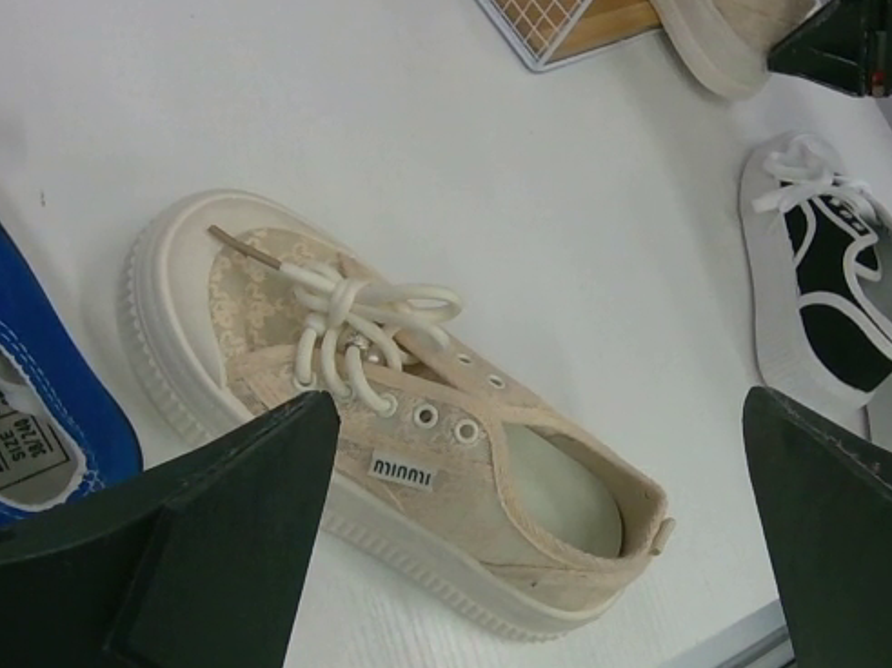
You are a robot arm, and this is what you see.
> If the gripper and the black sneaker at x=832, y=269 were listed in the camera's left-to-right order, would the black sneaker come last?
Yes.
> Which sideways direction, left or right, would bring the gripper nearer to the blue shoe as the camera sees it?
Left.
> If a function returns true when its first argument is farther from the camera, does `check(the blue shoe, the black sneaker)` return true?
No.
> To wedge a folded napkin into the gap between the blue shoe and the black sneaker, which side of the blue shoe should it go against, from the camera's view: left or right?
Right.
